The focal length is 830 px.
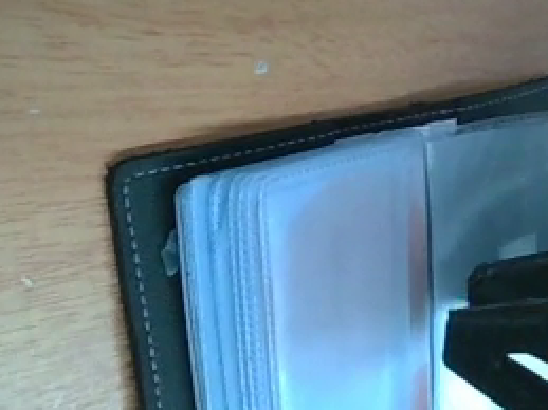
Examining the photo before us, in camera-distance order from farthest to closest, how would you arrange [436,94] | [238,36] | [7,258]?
[436,94] → [238,36] → [7,258]

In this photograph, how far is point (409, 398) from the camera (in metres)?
0.219

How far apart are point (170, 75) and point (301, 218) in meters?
0.042

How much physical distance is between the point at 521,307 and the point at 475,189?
0.045 m

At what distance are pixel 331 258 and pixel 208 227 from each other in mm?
32

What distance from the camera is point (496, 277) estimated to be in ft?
0.711

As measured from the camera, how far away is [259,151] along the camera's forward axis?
0.187 meters

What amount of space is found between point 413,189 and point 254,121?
4.5 centimetres

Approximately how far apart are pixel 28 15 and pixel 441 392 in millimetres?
150

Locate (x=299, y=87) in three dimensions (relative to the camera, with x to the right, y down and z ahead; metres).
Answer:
(0.006, -0.028, 0.196)

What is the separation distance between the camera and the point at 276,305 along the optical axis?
7.26 inches

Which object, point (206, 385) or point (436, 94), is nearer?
point (206, 385)

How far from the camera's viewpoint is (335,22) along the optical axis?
0.653 feet

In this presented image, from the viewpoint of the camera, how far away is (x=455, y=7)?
0.223 meters

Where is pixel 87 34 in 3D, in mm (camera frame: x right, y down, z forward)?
(-35, -33, 164)

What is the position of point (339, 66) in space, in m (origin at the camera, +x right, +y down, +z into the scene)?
(0.016, -0.034, 0.202)

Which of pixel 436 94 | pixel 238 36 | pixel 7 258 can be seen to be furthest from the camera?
pixel 436 94

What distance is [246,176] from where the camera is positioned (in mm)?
177

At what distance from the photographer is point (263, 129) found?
0.192 m

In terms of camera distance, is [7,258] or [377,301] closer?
[7,258]

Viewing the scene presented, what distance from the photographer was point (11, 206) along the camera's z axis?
0.162m

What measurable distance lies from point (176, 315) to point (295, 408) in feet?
0.122

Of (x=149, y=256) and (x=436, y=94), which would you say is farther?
(x=436, y=94)
